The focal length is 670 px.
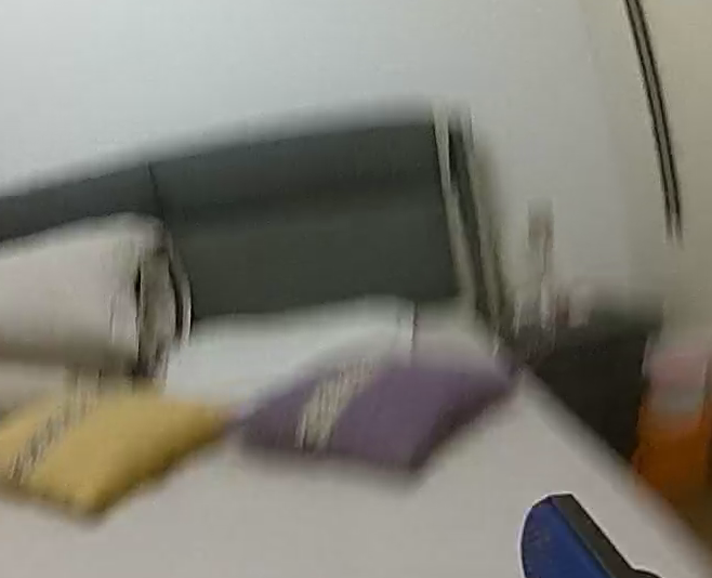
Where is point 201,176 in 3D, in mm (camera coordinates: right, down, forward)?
(-506, -375, 2154)

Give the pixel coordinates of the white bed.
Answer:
(356, 530)

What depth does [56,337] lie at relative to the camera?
64.39 inches

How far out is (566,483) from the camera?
0.87 m

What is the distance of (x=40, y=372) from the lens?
64.79 inches

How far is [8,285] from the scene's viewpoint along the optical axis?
5.399 feet

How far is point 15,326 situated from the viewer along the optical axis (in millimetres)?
1612

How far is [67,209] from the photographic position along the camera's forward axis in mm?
2142

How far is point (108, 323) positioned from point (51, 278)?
0.21m

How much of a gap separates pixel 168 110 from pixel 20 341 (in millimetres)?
1010

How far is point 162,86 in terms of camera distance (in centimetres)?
220.9

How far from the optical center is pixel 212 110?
222.8 centimetres

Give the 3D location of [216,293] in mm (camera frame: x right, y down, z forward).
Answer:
(-464, 16, 2197)
